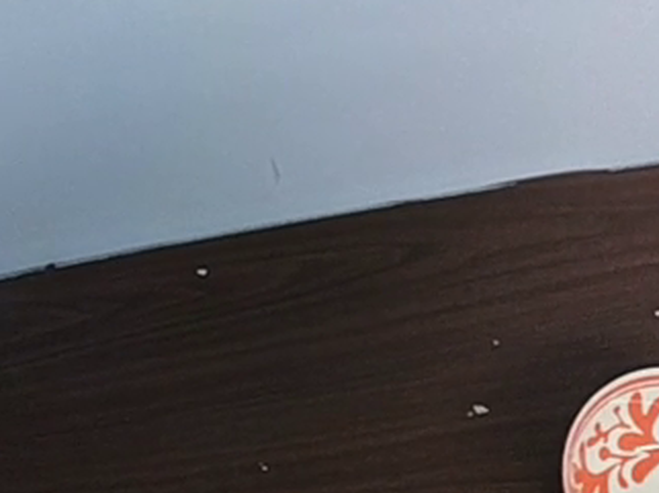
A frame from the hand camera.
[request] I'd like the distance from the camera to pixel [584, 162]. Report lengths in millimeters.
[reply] 504 mm
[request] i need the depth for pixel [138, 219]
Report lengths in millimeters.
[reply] 496 mm
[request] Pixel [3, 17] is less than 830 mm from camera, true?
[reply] Yes
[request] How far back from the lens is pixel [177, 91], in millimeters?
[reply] 426 mm
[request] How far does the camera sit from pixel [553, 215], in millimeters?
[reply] 478 mm
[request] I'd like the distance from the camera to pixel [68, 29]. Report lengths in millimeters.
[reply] 384 mm
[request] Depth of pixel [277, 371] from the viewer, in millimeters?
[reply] 416 mm
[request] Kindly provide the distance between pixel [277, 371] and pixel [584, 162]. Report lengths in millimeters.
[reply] 282 mm
